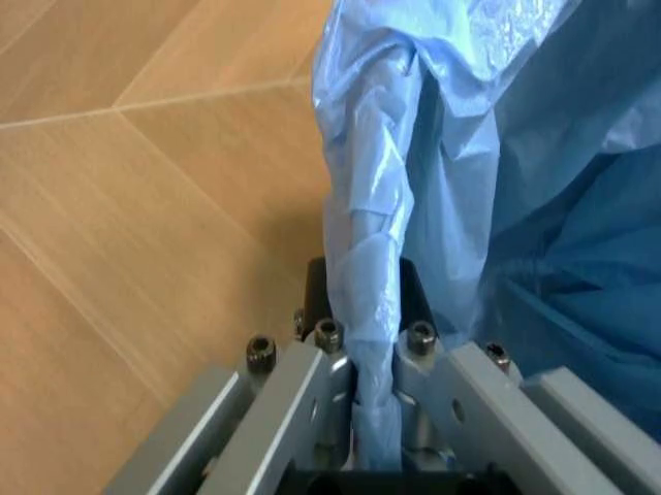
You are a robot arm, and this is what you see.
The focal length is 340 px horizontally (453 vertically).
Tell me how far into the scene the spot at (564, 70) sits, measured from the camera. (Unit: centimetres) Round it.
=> 16
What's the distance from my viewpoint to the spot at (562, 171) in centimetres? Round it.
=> 18
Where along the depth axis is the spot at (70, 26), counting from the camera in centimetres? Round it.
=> 40
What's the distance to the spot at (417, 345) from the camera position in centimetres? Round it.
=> 9
